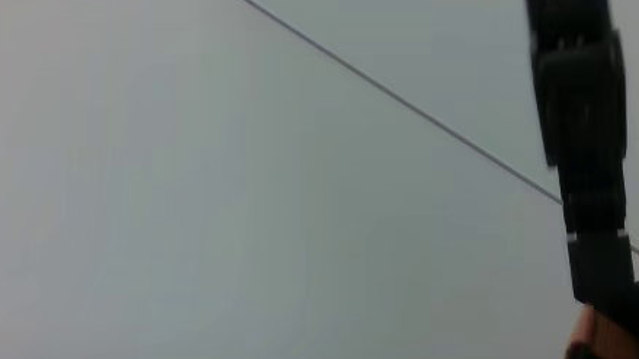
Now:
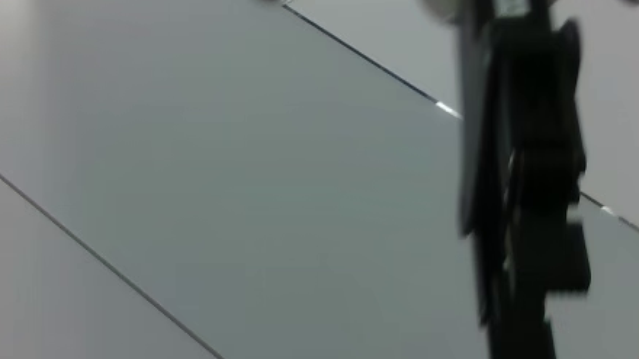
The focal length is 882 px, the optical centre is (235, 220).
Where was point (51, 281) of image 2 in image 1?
[216, 32]
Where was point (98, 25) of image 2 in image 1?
out of view
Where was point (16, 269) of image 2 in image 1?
[181, 24]
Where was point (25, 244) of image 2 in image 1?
[186, 0]
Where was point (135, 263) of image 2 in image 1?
[295, 7]
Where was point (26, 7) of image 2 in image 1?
out of view
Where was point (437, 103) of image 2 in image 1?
out of view
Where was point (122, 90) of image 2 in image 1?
out of view
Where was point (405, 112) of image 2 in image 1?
out of view
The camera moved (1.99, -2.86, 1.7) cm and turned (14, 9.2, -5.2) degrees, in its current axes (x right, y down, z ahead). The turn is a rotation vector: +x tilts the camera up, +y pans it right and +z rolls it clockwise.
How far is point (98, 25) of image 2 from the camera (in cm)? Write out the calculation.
Match in image 1: out of view, so can't triangulate
Depth: about 90.3 cm
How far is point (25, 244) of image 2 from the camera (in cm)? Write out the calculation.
Match in image 1: (186, 0)
Lens distortion: small
Corrected for the turn = (186, 0) rotated by (-14, -9.2, 5.2) degrees = (55, 208)
Shift in y = 208 - 244 = -36 px
Pixels from centre = 208 - 220 = -12 px
Depth = (focal length * move down - pixels from centre * move ahead) / shift = (882 * (-2.86) - (-12) * 1.7) / (-36) = (-2522.52 - (-20.4)) / (-36) = -2502.12 / (-36) = 69.5 cm
